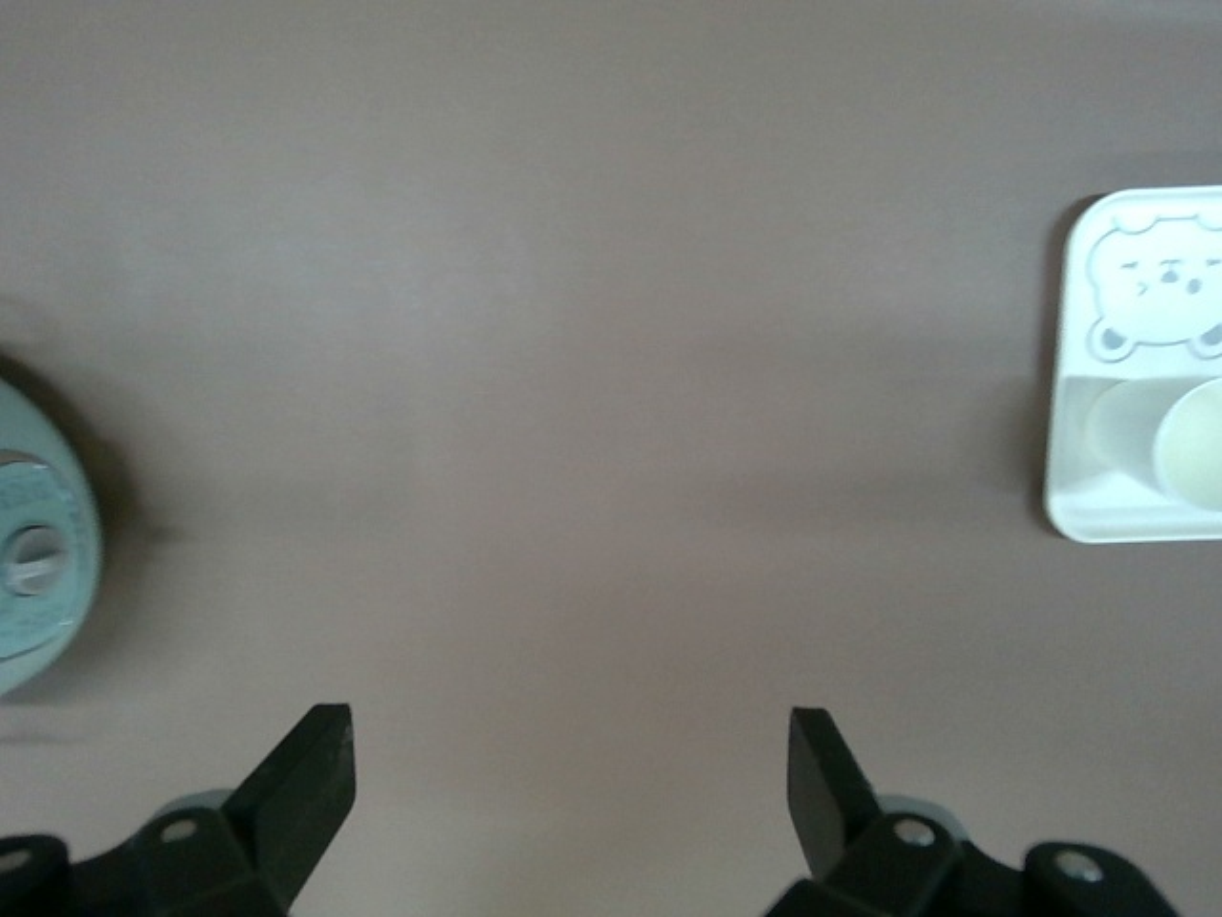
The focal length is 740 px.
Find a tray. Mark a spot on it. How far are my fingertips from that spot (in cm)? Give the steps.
Where the fingertips would meet: at (570, 746), depth ≈ 16.4 cm
Tray: at (1098, 505), depth ≈ 48.3 cm
Forward = object depth - fingertip depth = 48.3 - 16.4 = 31.9 cm
Right of the fingertips ≈ 32.8 cm
Down from the fingertips ≈ -3.7 cm
Total distance = sqrt(forward^2 + right^2 + down^2) = sqrt(31.9^2 + 32.8^2 + (-3.7)^2) = 45.9 cm
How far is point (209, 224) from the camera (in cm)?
46.7
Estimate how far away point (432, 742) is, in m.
0.539
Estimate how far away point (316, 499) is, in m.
0.503
